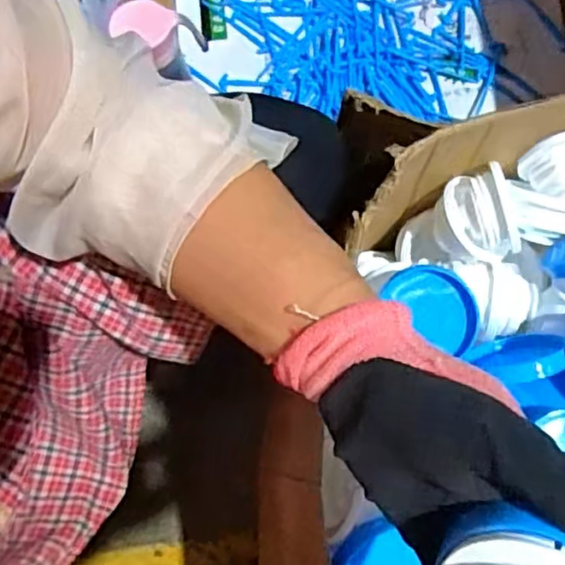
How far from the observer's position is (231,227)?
0.30m

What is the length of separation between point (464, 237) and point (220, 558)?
46.6 centimetres

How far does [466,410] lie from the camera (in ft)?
0.74

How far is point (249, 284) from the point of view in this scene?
0.971 feet

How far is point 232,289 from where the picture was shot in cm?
30.4

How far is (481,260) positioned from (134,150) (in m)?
0.30

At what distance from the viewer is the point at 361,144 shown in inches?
16.97

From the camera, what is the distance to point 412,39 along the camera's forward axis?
0.86 metres

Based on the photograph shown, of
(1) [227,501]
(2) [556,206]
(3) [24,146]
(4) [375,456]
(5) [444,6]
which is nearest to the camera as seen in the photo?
(4) [375,456]

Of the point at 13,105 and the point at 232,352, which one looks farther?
the point at 232,352

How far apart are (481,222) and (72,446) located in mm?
358

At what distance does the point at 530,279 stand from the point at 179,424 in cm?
43.9

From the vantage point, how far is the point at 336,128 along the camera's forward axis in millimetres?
432

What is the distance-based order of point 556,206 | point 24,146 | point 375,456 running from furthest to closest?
point 556,206 → point 24,146 → point 375,456

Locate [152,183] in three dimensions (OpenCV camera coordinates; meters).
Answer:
(-0.062, -0.049, 0.315)

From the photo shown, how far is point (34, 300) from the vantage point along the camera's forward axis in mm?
441

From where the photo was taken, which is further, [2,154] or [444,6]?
[444,6]

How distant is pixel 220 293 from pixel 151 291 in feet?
0.43

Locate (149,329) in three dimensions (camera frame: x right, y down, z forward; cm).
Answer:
(-8.6, 2.9, 44.0)

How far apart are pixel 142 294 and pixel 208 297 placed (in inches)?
4.79

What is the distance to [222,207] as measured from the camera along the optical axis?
0.31 metres

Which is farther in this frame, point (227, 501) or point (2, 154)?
point (227, 501)

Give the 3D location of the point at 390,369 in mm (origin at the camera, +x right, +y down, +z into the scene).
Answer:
(42, 32, 245)
